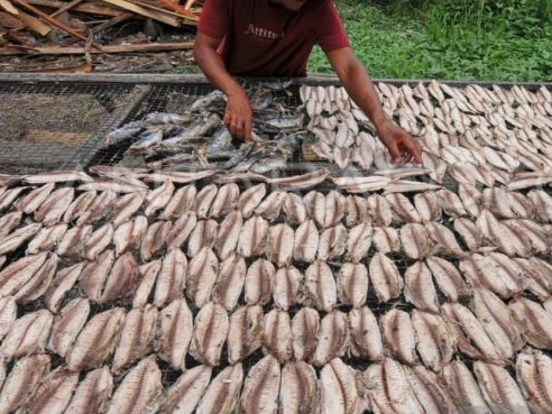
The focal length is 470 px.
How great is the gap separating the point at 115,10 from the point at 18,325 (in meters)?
7.04

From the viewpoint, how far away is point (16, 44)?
22.5 feet

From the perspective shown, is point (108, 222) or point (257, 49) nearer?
point (108, 222)

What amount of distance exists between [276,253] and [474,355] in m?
1.04

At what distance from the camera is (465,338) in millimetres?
1950

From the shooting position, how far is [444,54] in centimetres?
681

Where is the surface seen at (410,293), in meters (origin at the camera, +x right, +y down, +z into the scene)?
(0.63, 0.40, 2.17)

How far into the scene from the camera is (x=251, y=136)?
10.8ft

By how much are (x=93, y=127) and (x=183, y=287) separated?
2.39 metres

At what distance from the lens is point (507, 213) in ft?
8.74

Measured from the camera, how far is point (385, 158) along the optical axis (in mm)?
3213

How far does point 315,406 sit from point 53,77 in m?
3.99

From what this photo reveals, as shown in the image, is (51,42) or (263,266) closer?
(263,266)

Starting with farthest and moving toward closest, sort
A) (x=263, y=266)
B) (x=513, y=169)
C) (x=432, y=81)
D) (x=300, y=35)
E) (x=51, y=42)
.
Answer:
(x=51, y=42), (x=432, y=81), (x=300, y=35), (x=513, y=169), (x=263, y=266)

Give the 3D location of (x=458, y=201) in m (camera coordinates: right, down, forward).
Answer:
(1.11, -0.03, 2.77)

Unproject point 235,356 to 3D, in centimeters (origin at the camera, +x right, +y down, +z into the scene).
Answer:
(-15, 59, 191)

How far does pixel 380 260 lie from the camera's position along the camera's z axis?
7.71 feet

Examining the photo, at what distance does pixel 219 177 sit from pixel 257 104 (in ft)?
3.38

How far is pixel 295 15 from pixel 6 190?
2.29m

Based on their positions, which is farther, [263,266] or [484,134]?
[484,134]

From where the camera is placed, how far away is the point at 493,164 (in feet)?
10.4

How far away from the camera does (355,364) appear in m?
1.91

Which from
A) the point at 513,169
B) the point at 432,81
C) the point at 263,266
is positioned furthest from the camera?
the point at 432,81
